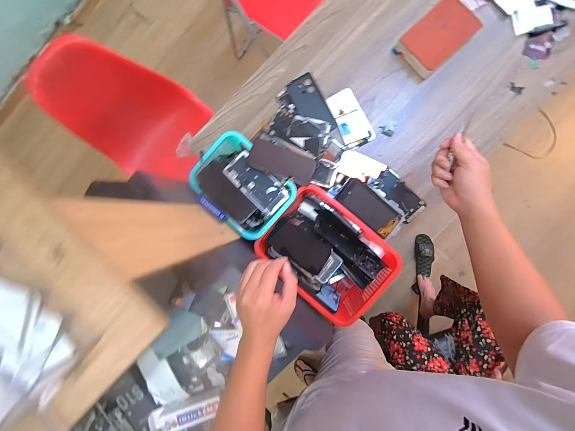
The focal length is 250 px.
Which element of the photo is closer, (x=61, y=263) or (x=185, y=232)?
(x=61, y=263)

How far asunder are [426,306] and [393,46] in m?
1.104

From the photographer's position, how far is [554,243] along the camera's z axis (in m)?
1.272

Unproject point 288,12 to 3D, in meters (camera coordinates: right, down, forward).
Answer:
(0.004, -0.850, 1.029)

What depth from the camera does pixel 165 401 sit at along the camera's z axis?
627 mm

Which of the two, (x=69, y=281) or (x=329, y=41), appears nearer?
(x=69, y=281)

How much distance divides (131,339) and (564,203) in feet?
6.181

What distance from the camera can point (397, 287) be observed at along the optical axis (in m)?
1.383

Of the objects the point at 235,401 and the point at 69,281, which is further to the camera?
the point at 235,401

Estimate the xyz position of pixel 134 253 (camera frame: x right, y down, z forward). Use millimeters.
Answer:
(-152, 38, 244)

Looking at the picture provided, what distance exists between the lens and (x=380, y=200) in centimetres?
59.4

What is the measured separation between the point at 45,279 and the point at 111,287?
0.165ft

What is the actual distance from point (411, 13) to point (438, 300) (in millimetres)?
1053

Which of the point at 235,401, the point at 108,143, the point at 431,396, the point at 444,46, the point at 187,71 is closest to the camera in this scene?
the point at 431,396

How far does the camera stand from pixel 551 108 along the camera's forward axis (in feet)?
4.072

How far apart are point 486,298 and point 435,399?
0.231 meters

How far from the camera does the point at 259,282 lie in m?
0.386

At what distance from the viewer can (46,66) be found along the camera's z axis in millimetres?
658

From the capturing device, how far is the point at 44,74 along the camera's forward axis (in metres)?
0.660

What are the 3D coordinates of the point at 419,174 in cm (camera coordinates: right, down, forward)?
(33.7, -10.6, 63.0)

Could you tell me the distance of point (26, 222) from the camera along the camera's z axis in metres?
0.199

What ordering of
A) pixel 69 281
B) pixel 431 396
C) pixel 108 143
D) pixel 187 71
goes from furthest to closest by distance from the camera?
pixel 187 71 → pixel 108 143 → pixel 431 396 → pixel 69 281

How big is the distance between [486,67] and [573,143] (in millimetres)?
1180
